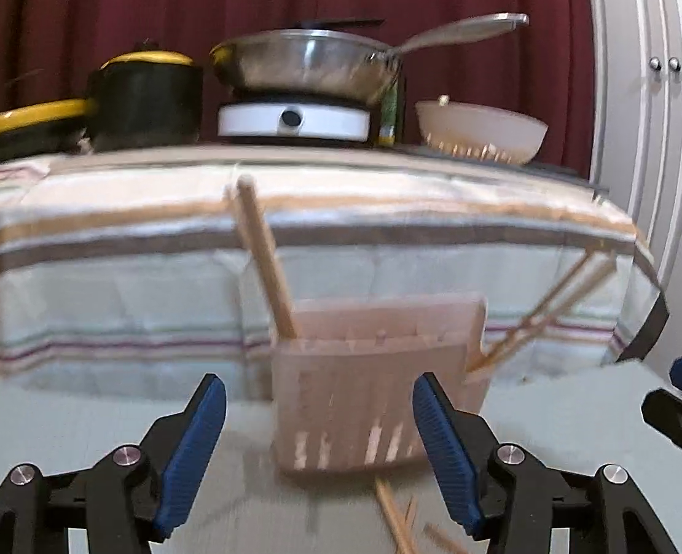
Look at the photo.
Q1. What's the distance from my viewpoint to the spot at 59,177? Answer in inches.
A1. 15.6 inches

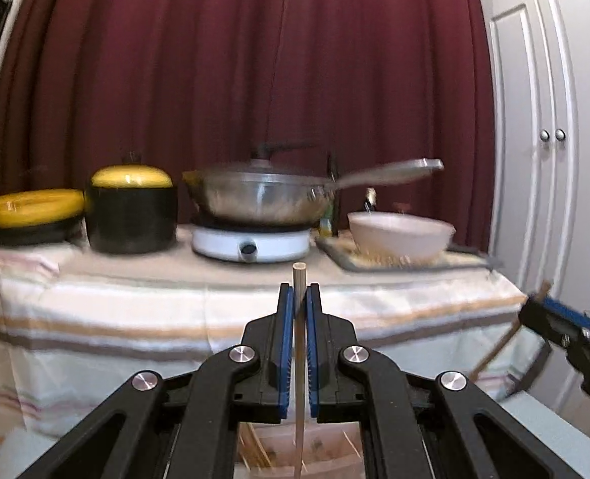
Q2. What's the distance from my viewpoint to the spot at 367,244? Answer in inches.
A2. 23.8 inches

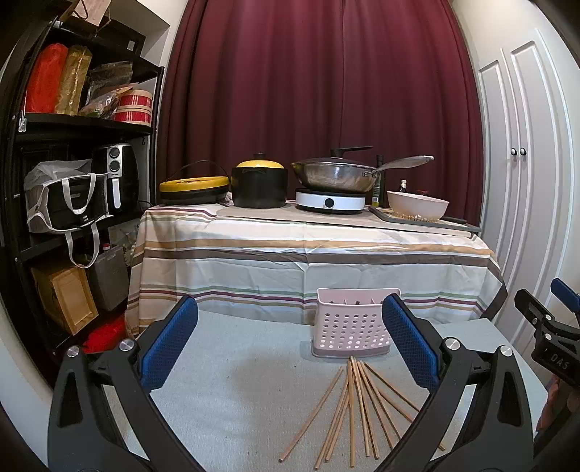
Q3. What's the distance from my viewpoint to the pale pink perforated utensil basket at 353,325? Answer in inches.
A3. 16.1 inches

